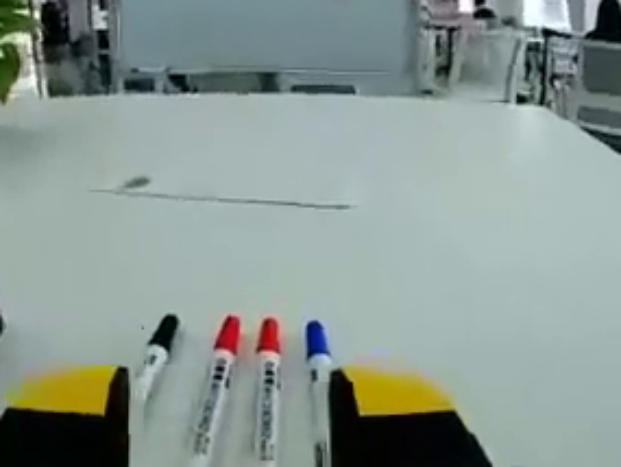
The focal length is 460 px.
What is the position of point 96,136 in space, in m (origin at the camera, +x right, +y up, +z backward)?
(-0.354, 0.159, -0.694)

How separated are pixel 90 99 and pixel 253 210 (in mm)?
800

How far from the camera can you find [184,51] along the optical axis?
124.3cm

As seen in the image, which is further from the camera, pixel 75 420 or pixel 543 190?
pixel 543 190

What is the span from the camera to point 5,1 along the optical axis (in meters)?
0.537

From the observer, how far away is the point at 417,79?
1.197 metres

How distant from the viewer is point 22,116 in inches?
33.86

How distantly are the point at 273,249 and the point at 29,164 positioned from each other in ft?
1.386

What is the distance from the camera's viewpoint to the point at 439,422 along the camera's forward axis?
0.327 ft

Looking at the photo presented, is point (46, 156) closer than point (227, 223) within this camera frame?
No

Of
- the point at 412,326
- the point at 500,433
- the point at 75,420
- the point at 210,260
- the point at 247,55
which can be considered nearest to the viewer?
the point at 75,420

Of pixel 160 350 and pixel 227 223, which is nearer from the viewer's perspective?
pixel 160 350

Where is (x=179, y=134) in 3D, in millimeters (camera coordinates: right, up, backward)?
(-204, 156, -690)

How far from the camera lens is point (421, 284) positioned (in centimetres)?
33.4

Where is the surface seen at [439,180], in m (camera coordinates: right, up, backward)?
(0.152, 0.058, -0.522)

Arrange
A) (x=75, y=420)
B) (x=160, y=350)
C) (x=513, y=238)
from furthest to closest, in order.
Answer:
(x=513, y=238)
(x=160, y=350)
(x=75, y=420)

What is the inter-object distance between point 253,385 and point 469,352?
130mm

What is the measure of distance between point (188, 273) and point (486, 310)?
22.0cm

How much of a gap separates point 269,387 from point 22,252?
0.266m

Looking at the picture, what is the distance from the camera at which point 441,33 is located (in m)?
3.081

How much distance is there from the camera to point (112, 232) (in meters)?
0.390

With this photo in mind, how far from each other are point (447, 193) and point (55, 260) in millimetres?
397

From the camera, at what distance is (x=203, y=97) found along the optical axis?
3.176 ft
